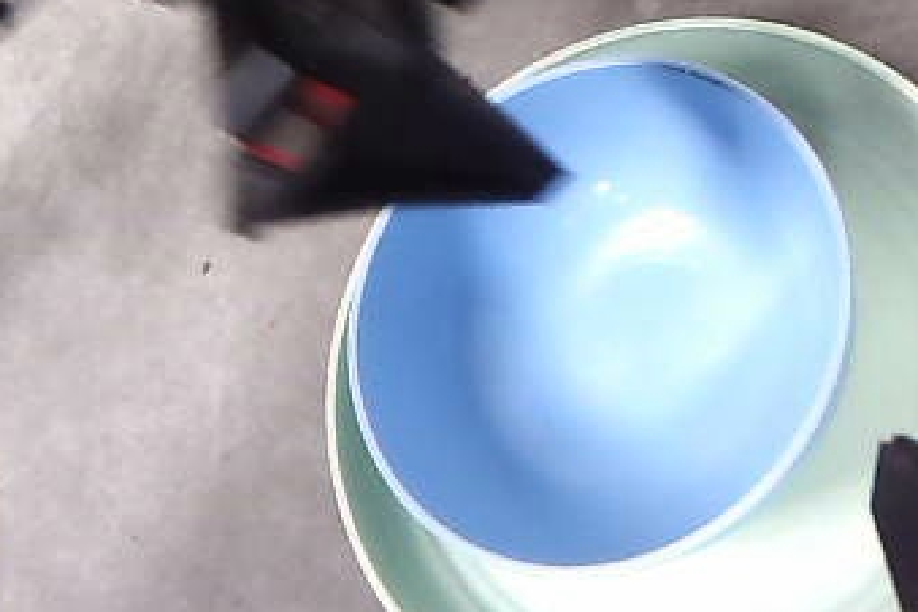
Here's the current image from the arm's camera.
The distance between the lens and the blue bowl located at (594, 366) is 0.36 m.
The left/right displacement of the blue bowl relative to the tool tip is 0.05 m right.
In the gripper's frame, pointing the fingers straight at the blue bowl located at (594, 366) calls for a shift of 0.05 m right and 0.11 m down.
